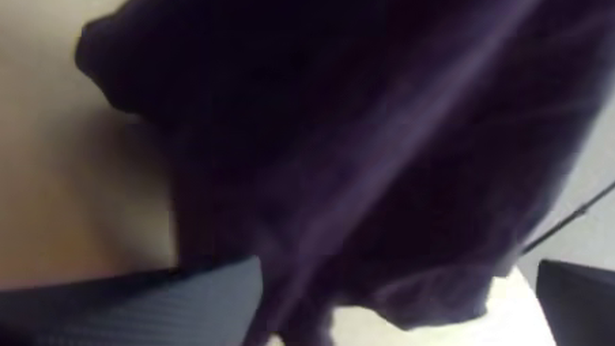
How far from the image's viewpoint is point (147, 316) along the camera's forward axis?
0.069m

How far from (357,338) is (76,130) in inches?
10.93

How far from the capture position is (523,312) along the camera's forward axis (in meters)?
0.576

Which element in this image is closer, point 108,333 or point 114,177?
point 108,333

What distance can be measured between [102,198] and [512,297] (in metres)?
0.525

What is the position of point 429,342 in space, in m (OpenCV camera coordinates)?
(0.113, 0.166, 0.424)

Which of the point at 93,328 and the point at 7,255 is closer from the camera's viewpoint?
the point at 93,328

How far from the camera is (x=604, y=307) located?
0.233 feet

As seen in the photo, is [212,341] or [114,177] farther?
[114,177]

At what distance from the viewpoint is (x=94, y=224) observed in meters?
0.293

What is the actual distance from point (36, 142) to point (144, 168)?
90 mm

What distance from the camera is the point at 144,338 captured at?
0.068 m

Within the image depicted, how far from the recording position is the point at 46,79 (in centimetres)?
33.1

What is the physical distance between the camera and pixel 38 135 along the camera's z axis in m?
0.301

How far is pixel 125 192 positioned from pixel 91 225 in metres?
0.042

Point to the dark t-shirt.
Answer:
(377, 48)

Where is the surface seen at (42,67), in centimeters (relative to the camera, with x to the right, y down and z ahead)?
(-22.1, -8.1, 33.5)

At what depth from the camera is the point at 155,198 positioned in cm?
34.1
